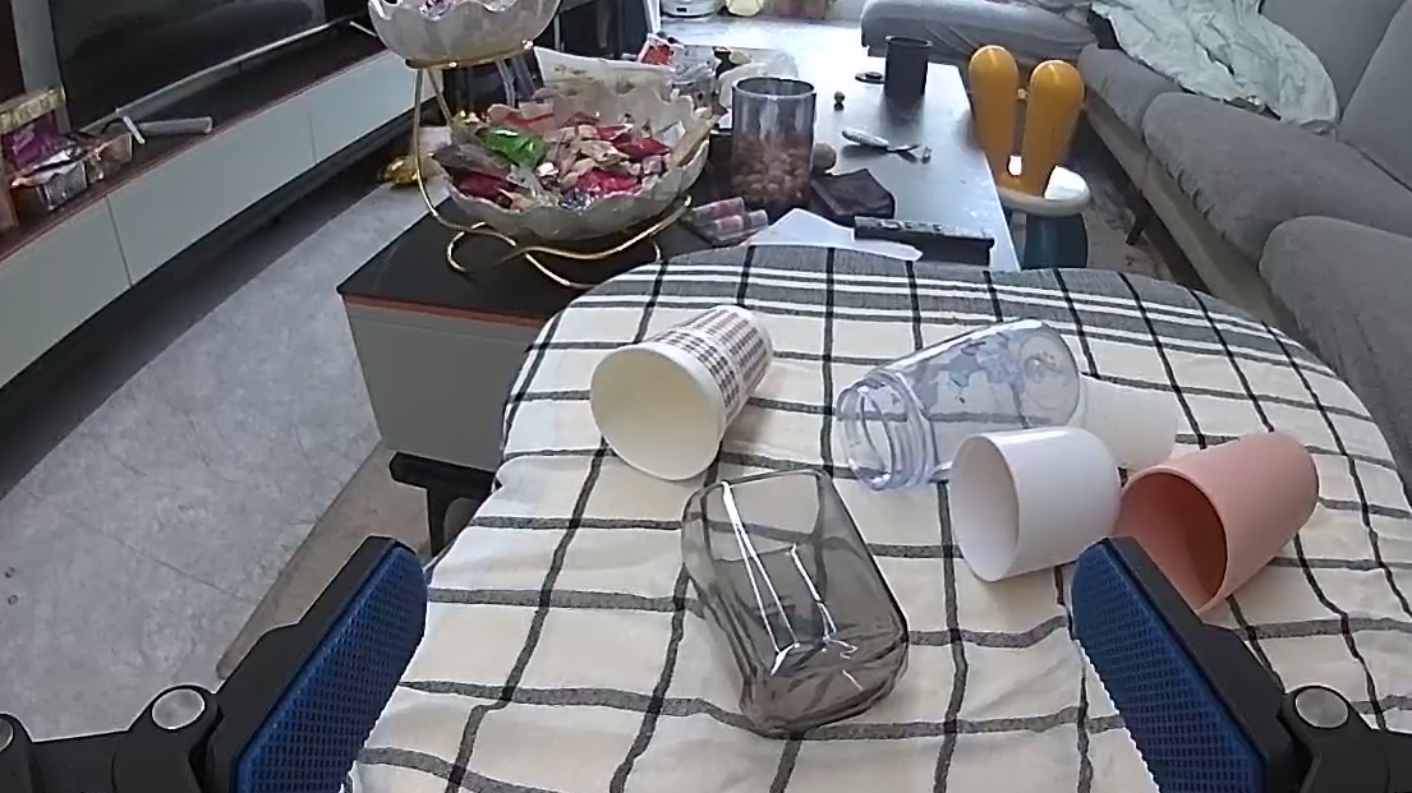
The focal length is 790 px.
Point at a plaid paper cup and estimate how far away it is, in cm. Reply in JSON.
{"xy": [682, 387], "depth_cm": 37.8}
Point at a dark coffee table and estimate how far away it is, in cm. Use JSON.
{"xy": [504, 272], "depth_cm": 77.5}
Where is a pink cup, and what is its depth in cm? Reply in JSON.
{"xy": [1226, 515], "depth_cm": 28.8}
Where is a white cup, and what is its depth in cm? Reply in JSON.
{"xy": [1034, 502], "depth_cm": 31.6}
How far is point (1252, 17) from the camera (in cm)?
197.5
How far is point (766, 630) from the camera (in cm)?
28.0
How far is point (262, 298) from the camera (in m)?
1.527
